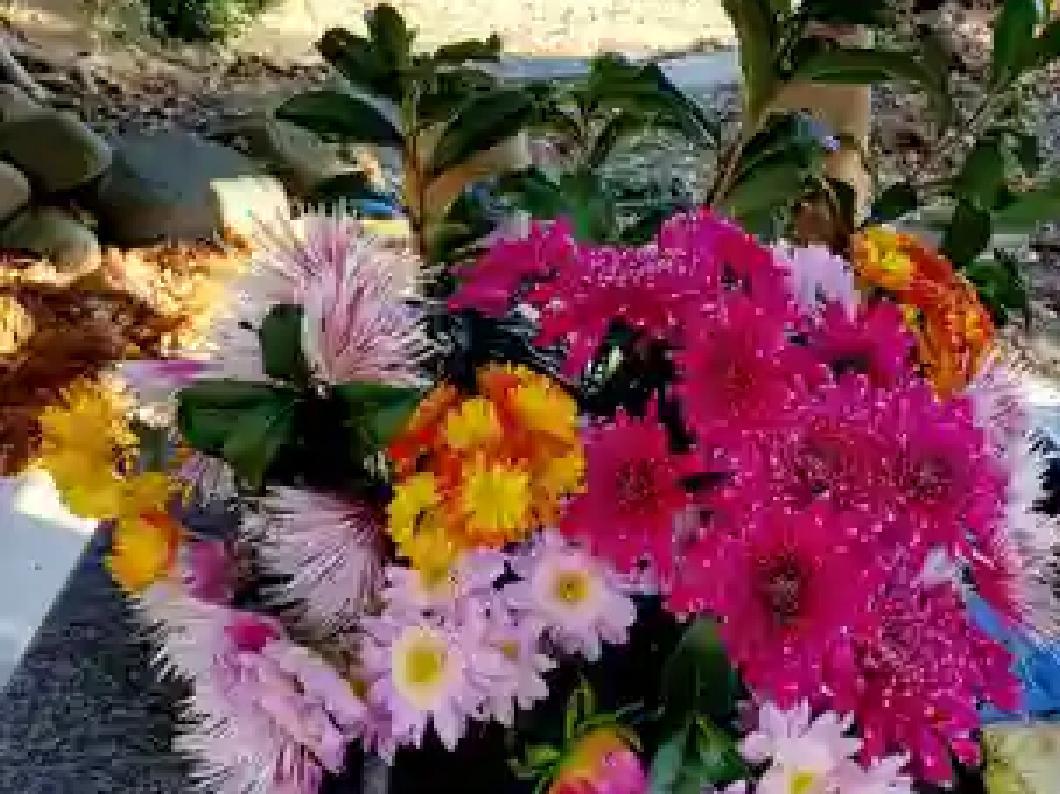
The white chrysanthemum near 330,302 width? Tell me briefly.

I'd say 0.093 m.

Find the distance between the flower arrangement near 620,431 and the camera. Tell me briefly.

Estimated at 1.120 m.

